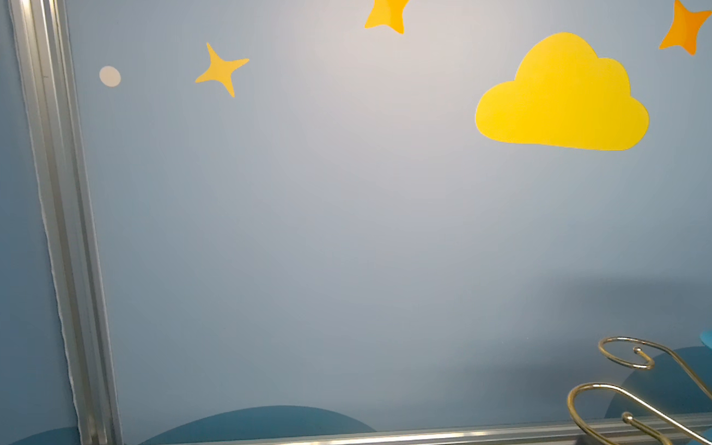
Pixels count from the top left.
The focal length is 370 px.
What is the distance between the camera and the spot at (37, 12)?
0.406 meters.
i need the depth for the spot at (524, 324)
0.527 meters.
Of the spot at (202, 177) and the spot at (491, 318), which lies nearer to the camera?
The spot at (202, 177).
So how far away from us is the spot at (408, 130) in this picture?
0.459 meters.
Measure the spot at (524, 324) to the spot at (37, 12), straight line.
0.672 meters.
depth from camera for the spot at (341, 376)
0.513 meters.
I want to know how far the spot at (491, 318) is from the spot at (408, 130).
0.279 meters.
Please report the distance between the lens and the spot at (252, 361).
0.496 meters.
